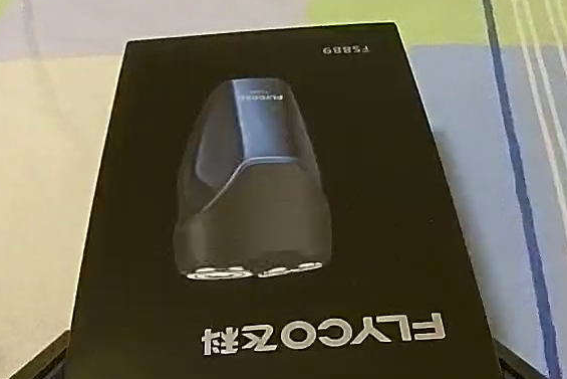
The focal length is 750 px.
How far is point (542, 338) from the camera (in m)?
0.18
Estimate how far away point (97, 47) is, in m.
0.30
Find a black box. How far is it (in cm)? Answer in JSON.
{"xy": [284, 346], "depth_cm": 11.7}
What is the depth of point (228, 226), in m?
0.14
